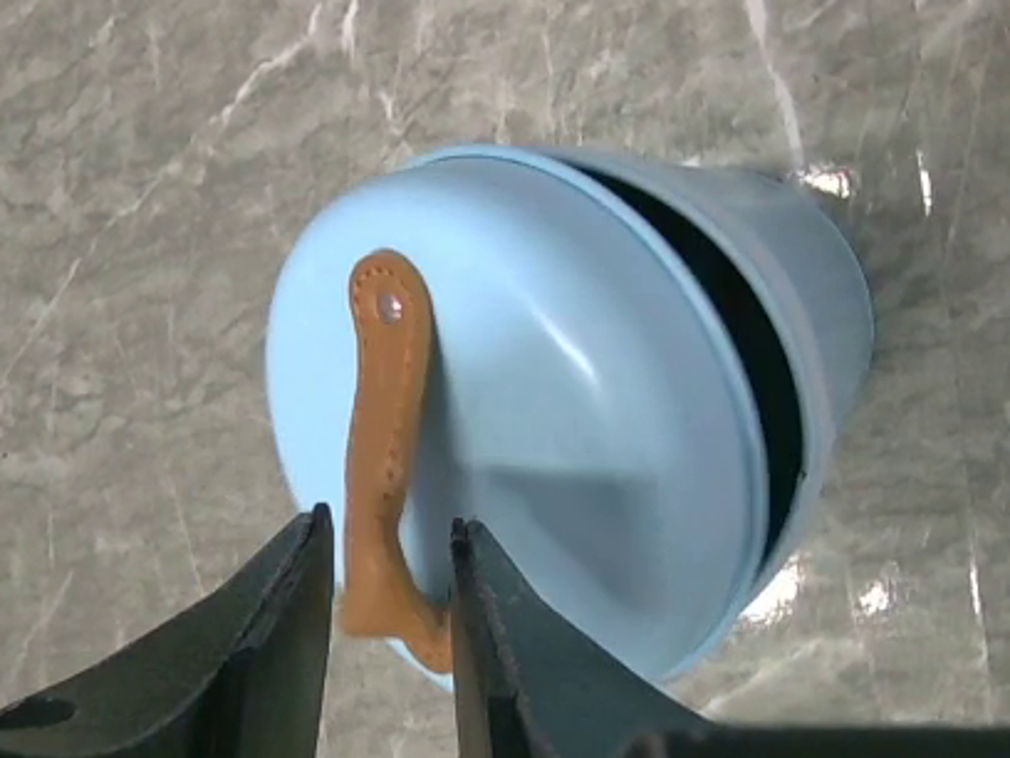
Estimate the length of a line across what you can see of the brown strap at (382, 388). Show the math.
Actual size ≈ 6.2 cm
Edges: (375, 254), (397, 635)
Size in the image = √((397 - 375)² + (635 - 254)²) = 382 px
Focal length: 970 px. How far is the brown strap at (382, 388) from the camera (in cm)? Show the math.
Distance = focal length · actual size / size in the image = 970 · 6.2 / 382 = 15.7 cm
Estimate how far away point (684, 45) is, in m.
0.305
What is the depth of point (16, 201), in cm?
45.5
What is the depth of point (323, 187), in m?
0.376
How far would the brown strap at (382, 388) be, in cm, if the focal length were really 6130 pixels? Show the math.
Distance = focal length · actual size / size in the image = 6130 · 6.2 / 382 = 99.5 cm
